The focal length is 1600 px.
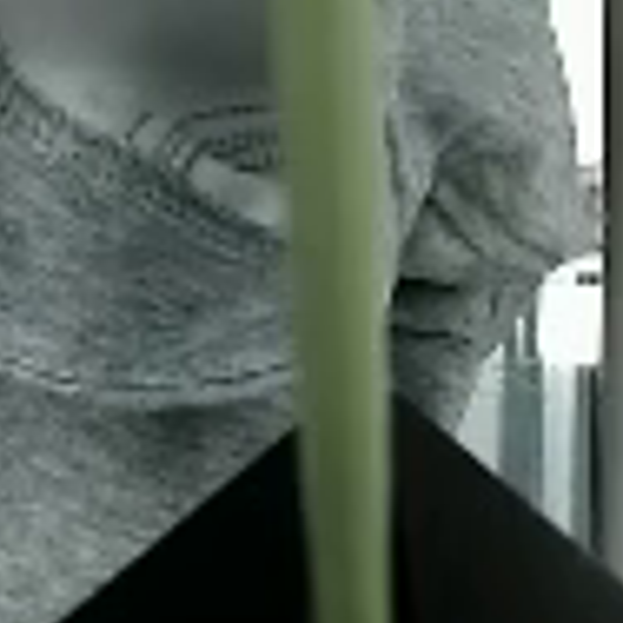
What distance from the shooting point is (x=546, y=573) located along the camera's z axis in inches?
2.99

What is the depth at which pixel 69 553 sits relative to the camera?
10.04 inches

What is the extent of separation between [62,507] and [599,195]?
0.131 m

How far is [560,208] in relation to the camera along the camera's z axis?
262mm

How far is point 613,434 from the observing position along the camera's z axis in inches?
12.75

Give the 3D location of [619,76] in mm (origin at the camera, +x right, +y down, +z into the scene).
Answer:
(64, -49, 326)

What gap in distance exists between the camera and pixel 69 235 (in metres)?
0.240

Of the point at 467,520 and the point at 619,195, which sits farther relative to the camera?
the point at 619,195

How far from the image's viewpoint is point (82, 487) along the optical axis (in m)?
0.256

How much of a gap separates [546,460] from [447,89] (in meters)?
0.098

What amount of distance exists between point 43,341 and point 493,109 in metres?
0.079

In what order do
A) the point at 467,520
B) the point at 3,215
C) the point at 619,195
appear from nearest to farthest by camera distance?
the point at 467,520
the point at 3,215
the point at 619,195

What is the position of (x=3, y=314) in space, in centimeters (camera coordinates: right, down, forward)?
(-4.6, 0.0, 23.9)

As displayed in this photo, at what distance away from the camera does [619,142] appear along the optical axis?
0.326 meters

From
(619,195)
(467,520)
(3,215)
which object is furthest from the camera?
(619,195)

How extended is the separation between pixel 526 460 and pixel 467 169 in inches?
3.22

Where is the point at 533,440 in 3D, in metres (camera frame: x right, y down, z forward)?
(0.044, 0.026, 0.317)

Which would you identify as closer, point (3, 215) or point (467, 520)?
point (467, 520)

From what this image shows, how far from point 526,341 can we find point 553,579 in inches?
9.57

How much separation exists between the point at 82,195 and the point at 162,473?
5.0 centimetres

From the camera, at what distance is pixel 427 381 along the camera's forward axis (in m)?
0.278

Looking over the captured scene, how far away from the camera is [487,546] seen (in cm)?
7.9
